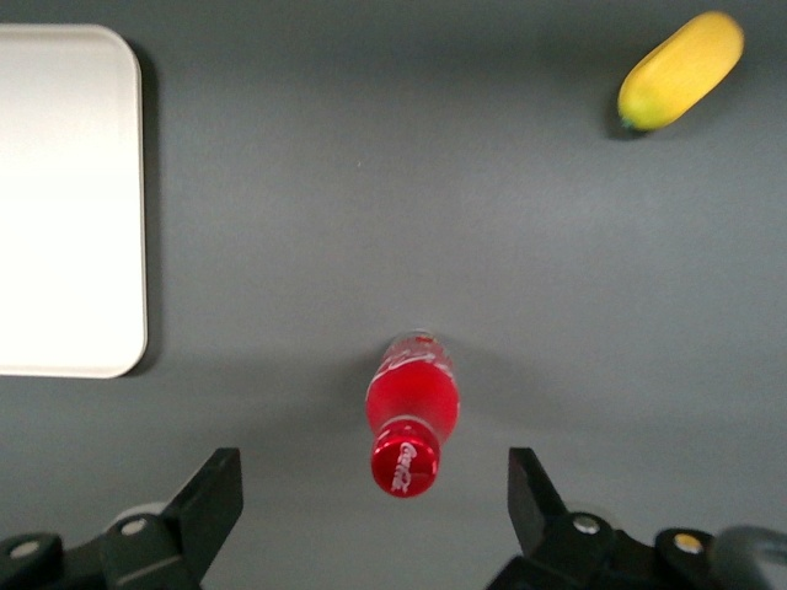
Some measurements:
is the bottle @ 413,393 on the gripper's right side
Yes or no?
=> yes
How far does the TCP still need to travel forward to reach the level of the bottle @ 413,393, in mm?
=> 75 mm
